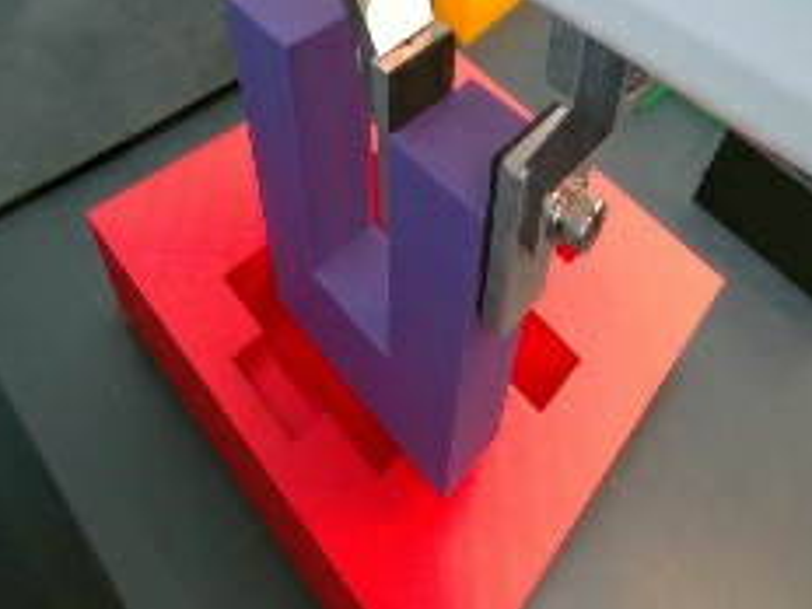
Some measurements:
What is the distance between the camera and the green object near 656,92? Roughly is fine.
The green object near 656,92 sits about 46cm away.
